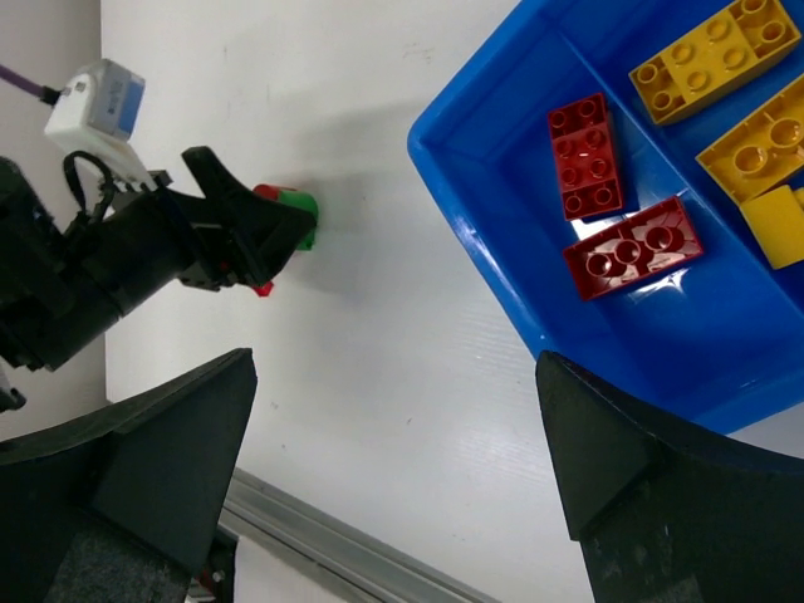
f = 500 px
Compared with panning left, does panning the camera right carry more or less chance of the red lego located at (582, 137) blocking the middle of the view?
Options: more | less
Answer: more
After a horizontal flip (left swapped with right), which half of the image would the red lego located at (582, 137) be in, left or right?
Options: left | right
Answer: left
